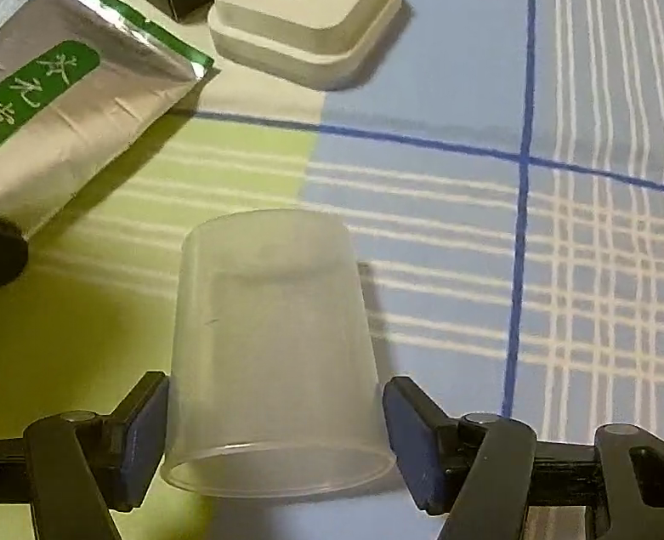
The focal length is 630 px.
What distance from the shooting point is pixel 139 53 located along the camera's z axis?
221 millimetres

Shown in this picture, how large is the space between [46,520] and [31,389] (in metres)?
0.132

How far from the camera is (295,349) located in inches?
5.14

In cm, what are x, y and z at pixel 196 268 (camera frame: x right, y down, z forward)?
(-3.1, 0.0, 14.4)

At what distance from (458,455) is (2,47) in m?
0.208

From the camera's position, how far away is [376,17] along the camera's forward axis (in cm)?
22.7

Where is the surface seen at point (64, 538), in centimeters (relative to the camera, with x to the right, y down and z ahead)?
(-2.9, 3.0, 6.2)

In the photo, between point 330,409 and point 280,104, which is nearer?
point 330,409

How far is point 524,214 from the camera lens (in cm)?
20.6

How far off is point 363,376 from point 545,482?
0.056 metres

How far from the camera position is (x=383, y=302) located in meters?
0.194

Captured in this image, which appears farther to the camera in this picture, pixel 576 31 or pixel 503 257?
pixel 576 31

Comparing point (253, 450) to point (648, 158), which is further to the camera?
point (648, 158)

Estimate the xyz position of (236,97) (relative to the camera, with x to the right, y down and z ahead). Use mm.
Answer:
(-35, -65, 232)

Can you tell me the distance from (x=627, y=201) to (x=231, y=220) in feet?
0.462

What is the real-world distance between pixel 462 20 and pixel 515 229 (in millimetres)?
100

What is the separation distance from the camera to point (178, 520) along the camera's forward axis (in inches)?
6.46

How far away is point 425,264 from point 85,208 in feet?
0.389

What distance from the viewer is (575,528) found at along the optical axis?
14.6 centimetres

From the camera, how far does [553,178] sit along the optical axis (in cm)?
21.1

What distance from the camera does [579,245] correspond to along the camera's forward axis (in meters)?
0.200

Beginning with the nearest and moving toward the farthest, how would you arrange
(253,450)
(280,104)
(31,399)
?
(253,450), (31,399), (280,104)

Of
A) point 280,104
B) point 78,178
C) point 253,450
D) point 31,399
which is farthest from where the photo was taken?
point 280,104
